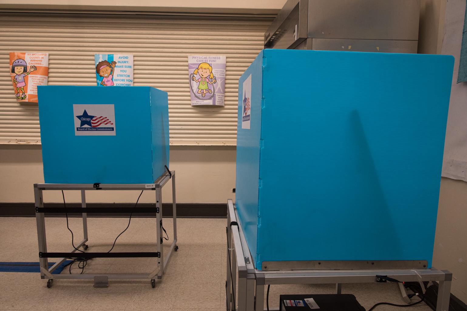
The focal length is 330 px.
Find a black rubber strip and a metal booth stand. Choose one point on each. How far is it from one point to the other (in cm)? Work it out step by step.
Black rubber strip: pixel (99, 254), depth ≈ 217.9 cm
Metal booth stand: pixel (86, 210), depth ≈ 221.9 cm
Offset in the image plane ≈ 30.2 cm
Depth offset = 221.9 − 217.9 = 4.0 cm
Straight-line distance = √(offset in the image plane² + depth offset²) = √(30.2² + 4.0²) = 30.5 cm
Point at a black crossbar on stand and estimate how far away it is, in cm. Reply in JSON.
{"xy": [98, 209], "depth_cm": 220.6}
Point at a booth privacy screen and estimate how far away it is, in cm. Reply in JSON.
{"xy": [340, 154], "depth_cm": 105.7}
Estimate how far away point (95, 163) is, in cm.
207.1
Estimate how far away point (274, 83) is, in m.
1.023
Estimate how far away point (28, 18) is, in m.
3.198
